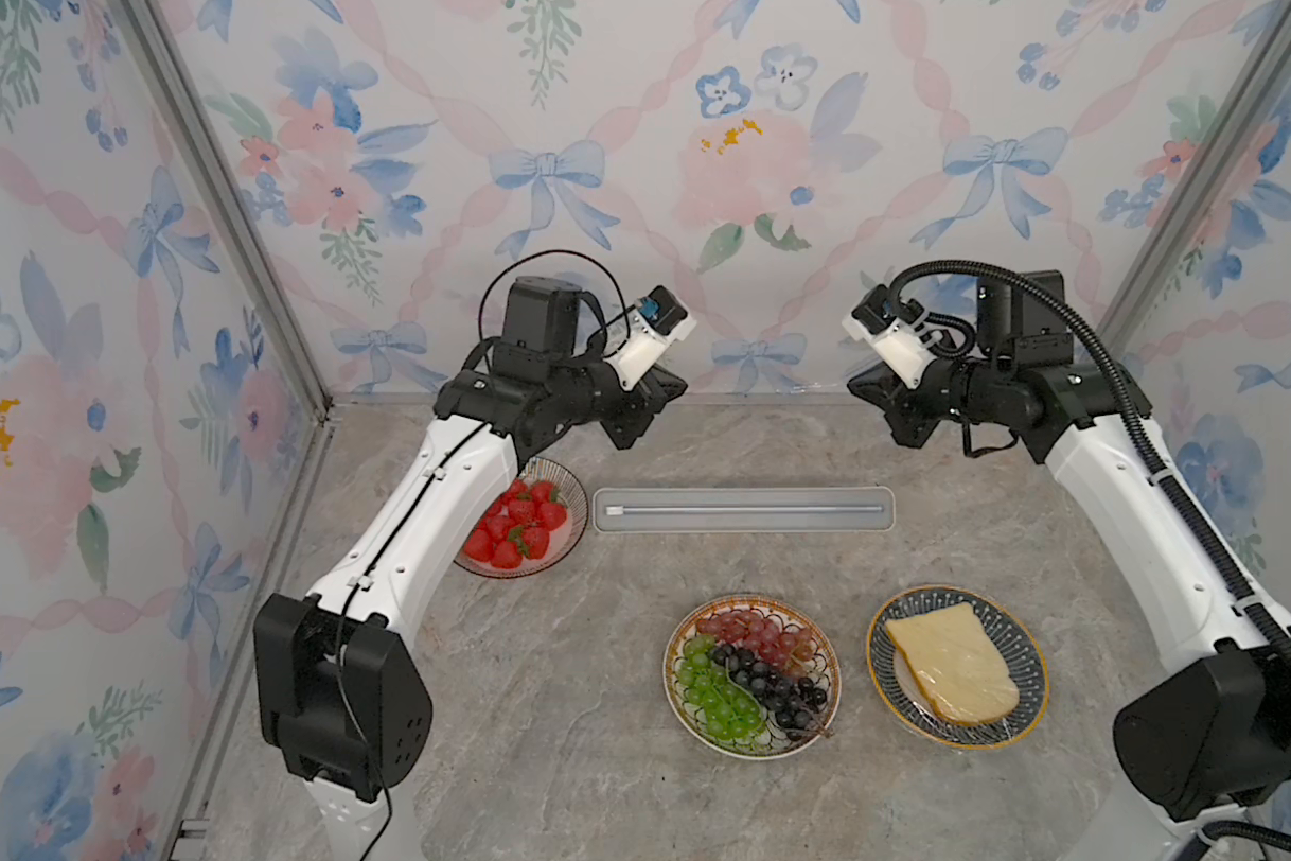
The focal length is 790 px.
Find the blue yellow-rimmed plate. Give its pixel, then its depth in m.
(953, 662), 0.917 m
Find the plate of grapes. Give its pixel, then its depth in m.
(745, 678), 0.896 m
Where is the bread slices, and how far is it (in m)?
(966, 675), 0.903 m
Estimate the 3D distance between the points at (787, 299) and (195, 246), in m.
0.77
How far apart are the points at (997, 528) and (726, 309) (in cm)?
48.5
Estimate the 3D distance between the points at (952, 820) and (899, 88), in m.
0.82
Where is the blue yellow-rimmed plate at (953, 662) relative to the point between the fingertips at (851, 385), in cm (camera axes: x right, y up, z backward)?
14.1, -31.0, -9.2
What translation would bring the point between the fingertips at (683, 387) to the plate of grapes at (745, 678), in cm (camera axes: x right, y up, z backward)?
7.4, -32.0, -7.4
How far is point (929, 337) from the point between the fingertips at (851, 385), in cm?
13.4
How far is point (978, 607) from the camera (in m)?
0.97
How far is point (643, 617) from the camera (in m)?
1.00
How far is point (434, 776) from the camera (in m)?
0.87
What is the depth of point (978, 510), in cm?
110.9
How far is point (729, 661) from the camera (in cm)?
91.2
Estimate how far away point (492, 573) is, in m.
1.02
